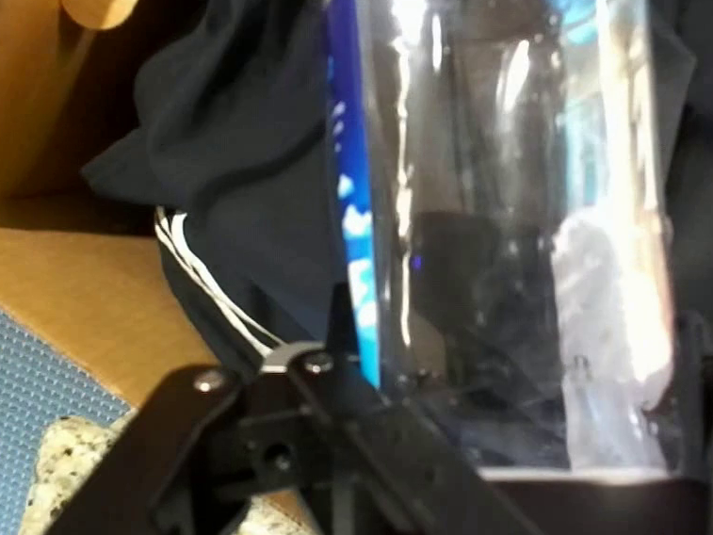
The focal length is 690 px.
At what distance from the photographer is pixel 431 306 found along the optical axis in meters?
0.13

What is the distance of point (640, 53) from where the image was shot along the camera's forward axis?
0.13 m

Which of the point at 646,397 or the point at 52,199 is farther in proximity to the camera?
the point at 52,199

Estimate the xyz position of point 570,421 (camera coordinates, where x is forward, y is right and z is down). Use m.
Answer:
(0.121, 0.037, 0.027)

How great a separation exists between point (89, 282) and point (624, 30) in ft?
0.91

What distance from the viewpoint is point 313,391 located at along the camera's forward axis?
11.7 cm

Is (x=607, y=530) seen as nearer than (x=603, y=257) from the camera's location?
Yes

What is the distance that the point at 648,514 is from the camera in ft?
0.30

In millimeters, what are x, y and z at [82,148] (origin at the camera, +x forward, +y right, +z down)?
(383, -152, -66)

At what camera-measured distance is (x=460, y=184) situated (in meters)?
0.13

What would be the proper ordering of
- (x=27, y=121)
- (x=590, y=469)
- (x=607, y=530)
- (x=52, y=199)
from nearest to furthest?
(x=607, y=530)
(x=590, y=469)
(x=27, y=121)
(x=52, y=199)

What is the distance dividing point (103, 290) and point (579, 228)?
26.7 cm

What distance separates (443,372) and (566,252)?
0.102 feet

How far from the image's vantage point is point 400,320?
12.9 cm

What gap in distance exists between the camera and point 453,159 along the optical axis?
130 millimetres

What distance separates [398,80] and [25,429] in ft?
6.09

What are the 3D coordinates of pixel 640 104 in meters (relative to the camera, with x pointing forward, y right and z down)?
(0.127, 0.052, -0.030)

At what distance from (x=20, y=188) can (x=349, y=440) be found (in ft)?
1.03

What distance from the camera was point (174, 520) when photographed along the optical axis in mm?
90

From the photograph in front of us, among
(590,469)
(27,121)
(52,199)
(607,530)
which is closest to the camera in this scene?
(607,530)

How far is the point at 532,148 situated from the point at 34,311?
9.30 inches

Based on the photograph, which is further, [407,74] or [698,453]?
[407,74]

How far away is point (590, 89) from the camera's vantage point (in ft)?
0.42
